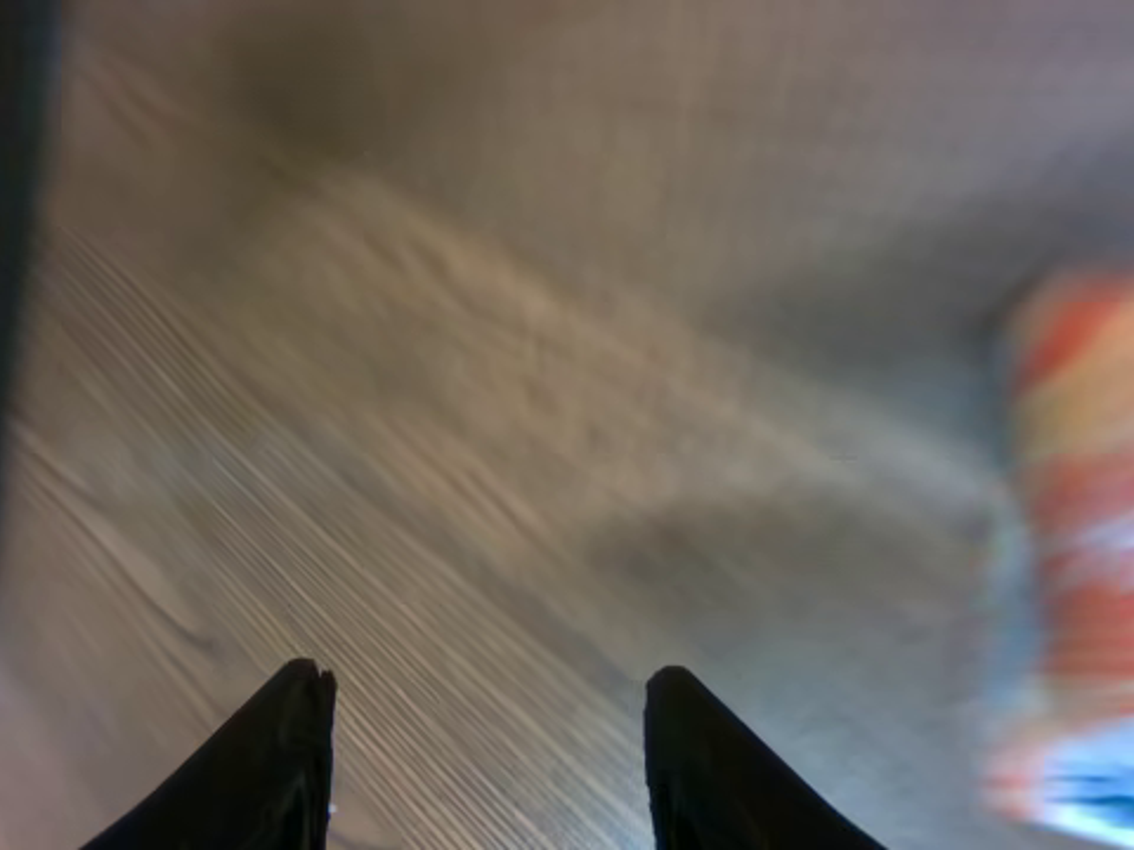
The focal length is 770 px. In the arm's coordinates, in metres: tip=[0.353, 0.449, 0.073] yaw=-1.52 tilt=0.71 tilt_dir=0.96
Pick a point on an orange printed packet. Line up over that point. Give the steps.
Orange printed packet: pixel (1132, 735)
Going straight down, the gripper lands at: (723, 584)
Offset right in the image ≈ 0.068 m
Offset up in the image ≈ -0.014 m
Image right, in the arm's axes = (cos(yaw), sin(yaw)) = (cos(-1.52), sin(-1.52)) = (0.051, -0.999)
Image up, in the arm's axes = (-sin(yaw), cos(yaw)) = (0.999, 0.051)
Move = offset right × image right + offset up × image up = 0.068 × (0.051, -0.999) + (-0.014) × (0.999, 0.051) = (-0.011, -0.069) m
New position = tip + move = (0.353, 0.449) + (-0.011, -0.069) = (0.342, 0.380) m
Length of the move = √((-0.011)² + (-0.069)²) = 0.070 m
Lined up already (within 0.02 m)? 0.070 ≥ 0.02, so no
